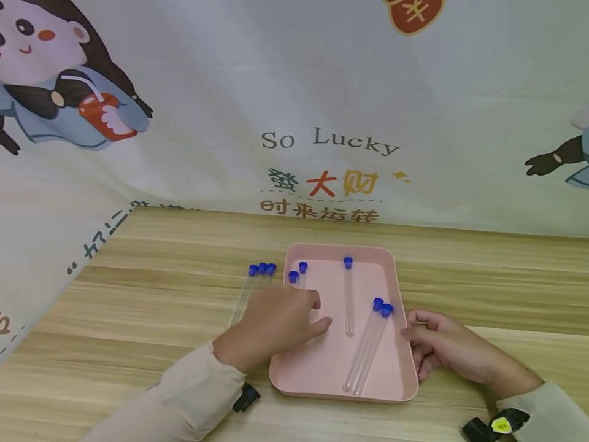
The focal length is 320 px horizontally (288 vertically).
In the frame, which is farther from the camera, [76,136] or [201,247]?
[201,247]

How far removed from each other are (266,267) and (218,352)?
238 mm

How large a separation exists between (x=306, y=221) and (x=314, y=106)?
30.4 cm

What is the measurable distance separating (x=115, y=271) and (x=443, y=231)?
639 mm

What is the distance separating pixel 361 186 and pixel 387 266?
17.0cm

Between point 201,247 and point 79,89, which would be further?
point 201,247

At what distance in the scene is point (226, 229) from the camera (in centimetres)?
66.7

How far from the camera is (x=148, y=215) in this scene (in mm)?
700

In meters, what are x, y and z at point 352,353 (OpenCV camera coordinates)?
(0.082, 0.210, 0.448)

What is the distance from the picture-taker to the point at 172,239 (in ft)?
2.104

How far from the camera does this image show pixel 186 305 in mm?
518

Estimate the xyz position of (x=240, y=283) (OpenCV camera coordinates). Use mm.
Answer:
(-93, 119, 549)

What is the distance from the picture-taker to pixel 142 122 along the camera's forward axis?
1.692ft

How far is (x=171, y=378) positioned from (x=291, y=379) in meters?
0.167

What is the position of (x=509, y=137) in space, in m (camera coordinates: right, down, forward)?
(0.287, -0.123, 0.413)

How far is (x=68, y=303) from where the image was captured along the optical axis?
0.524m

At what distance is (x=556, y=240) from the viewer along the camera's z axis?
2.035 feet

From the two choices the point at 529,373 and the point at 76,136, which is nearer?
the point at 529,373

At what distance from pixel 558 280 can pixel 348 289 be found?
36.3 cm

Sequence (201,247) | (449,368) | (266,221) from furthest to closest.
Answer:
(266,221)
(201,247)
(449,368)

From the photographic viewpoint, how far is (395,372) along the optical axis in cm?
43.0

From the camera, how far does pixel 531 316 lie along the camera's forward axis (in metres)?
0.477

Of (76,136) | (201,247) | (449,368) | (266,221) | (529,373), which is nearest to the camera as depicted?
(529,373)
